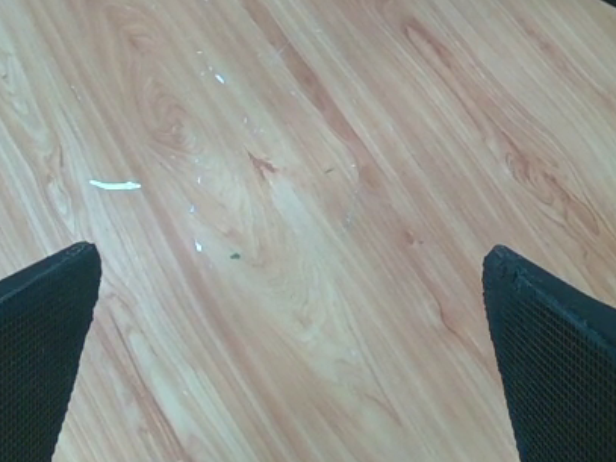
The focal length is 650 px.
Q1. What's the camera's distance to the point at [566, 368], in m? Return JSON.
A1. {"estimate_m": 0.101}

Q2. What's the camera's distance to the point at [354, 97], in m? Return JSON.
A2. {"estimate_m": 0.469}

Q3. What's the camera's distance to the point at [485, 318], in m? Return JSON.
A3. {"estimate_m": 0.430}

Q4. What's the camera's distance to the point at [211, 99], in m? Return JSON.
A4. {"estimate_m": 0.461}

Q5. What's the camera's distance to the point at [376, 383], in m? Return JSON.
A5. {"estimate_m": 0.415}

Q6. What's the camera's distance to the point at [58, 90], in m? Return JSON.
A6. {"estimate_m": 0.457}

